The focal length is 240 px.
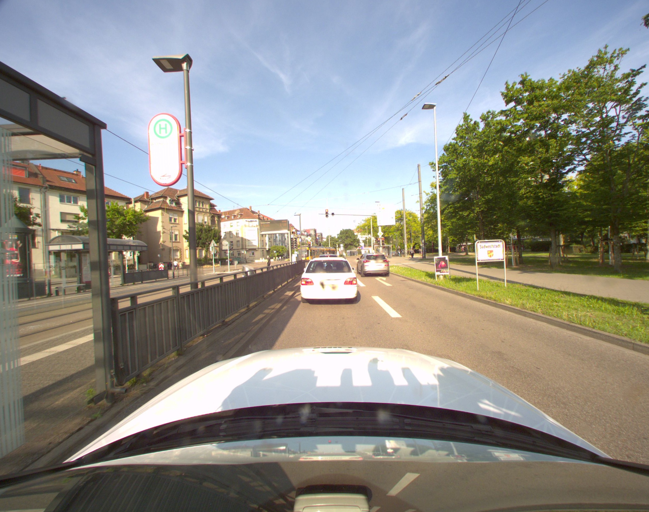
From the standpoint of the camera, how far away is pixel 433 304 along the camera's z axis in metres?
7.16

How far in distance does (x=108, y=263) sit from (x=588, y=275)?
14890 mm

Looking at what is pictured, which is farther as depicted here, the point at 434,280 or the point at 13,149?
the point at 434,280

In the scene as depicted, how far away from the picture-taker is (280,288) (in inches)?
383

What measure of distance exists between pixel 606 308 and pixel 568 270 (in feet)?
28.2

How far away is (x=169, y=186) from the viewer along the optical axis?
4.05 m

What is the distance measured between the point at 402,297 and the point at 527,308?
3.48 meters

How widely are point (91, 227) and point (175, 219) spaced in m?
59.2

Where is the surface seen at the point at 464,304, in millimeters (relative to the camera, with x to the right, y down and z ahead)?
(4006, 1453, 7169)

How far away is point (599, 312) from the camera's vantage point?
16.5 feet

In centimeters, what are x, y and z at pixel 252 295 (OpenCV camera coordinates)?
(-208, 108, 653)

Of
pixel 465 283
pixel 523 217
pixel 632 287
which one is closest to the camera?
pixel 632 287

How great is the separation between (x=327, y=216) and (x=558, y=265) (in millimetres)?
17911

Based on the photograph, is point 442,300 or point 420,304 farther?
point 442,300

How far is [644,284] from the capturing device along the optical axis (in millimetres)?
7376

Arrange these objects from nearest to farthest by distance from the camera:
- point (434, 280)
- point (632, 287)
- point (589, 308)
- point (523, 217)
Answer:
point (589, 308) < point (632, 287) < point (434, 280) < point (523, 217)

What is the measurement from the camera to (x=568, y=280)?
8.99 meters

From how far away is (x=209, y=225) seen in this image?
57042 millimetres

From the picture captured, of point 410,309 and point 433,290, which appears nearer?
point 410,309

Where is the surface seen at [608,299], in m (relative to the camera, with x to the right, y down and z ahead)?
(6.78, 1.07, 5.88)

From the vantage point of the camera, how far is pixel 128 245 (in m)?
14.8

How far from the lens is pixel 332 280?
278 inches

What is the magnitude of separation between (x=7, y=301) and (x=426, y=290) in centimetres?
1021
